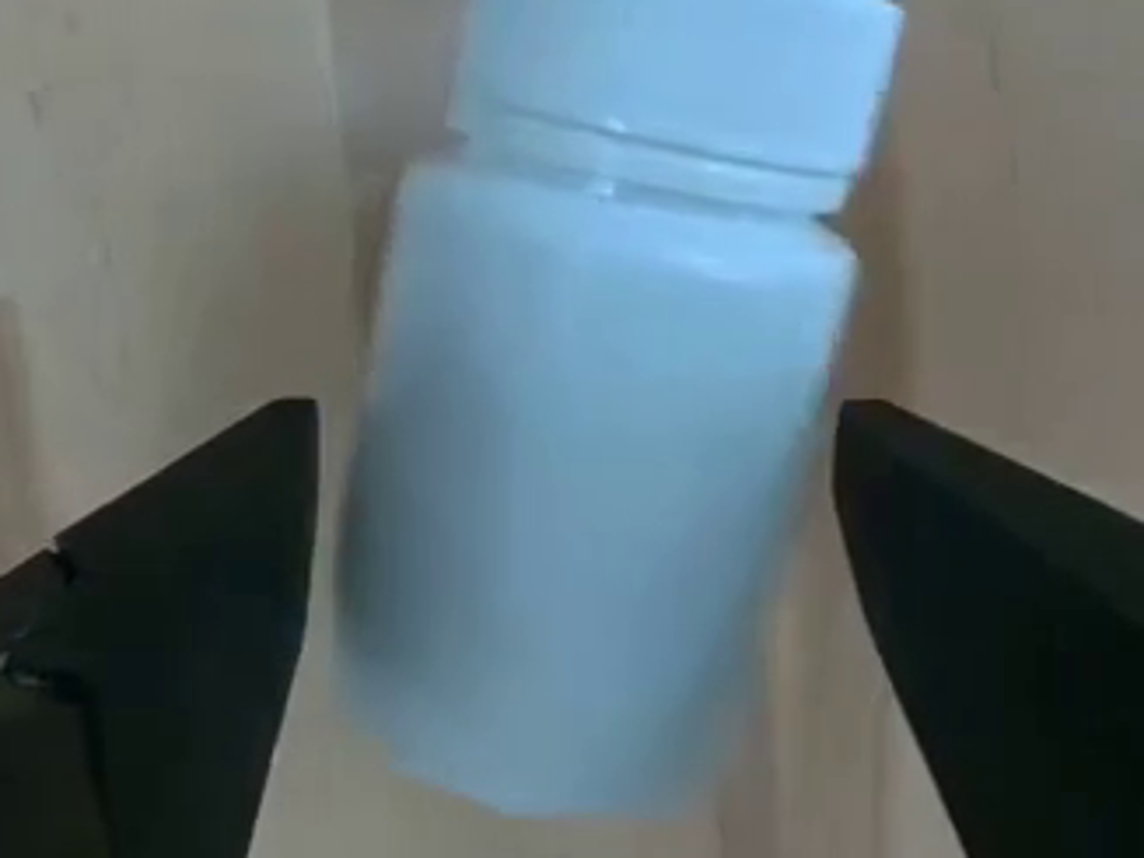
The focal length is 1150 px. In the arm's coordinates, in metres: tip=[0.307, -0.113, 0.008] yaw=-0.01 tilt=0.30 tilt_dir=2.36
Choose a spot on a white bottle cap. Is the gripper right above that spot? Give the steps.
White bottle cap: pixel (690, 50)
Going straight down, the gripper lands at: (604, 460)
Offset right in the picture ~ 0.008 m
Offset up in the picture ~ 0.037 m
Picture right, in the arm's axes = (cos(yaw), sin(yaw)) = (cos(-0.01), sin(-0.01)) = (1.000, -0.010)
Picture up, in the arm's axes = (-sin(yaw), cos(yaw)) = (0.010, 1.000)
Move = offset right * picture right + offset up * picture up = 0.008 * (1.000, -0.010) + 0.037 * (0.010, 1.000) = (0.008, 0.037) m
New position = tip + move = (0.307, -0.113) + (0.008, 0.037) = (0.315, -0.076) m
Distance to move = sqrt(0.008**2 + 0.037**2) = 0.038 m
Lined up (within 0.02 m)? 0.038 >= 0.02, so no
